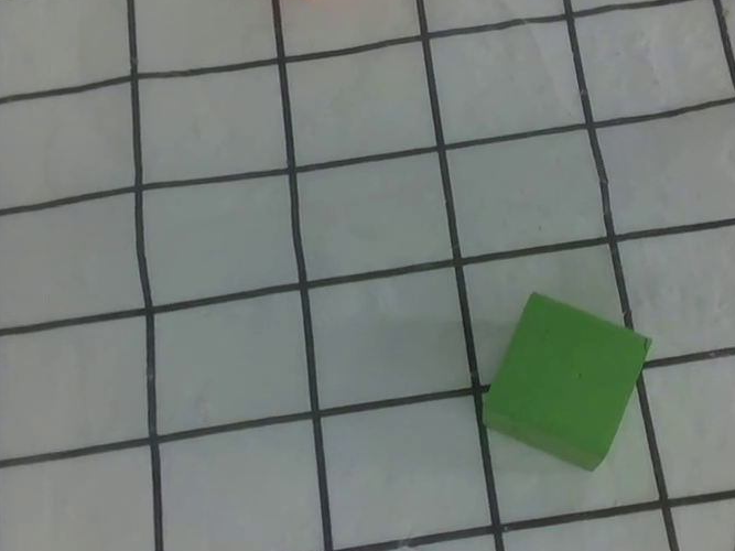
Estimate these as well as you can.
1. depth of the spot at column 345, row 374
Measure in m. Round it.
0.30 m, roughly.
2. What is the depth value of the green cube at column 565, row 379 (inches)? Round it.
Maybe 10 in.
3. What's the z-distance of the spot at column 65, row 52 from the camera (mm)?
I'd estimate 342 mm.
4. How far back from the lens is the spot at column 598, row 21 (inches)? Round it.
Estimated at 13 in.
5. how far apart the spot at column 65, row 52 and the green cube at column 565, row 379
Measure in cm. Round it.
Approximately 20 cm.
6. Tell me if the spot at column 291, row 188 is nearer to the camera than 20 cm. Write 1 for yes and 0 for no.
0
